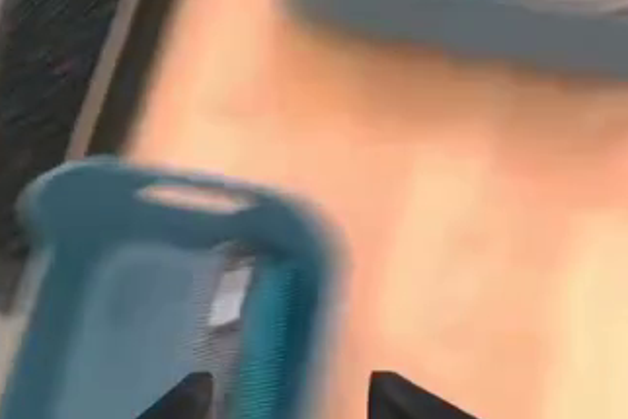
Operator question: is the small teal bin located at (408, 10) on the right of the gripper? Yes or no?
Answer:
yes
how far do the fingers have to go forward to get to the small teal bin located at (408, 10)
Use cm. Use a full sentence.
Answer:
The forward offset of the small teal bin located at (408, 10) from the gripper's fingertips along the gripper's axis is 26.2 cm.
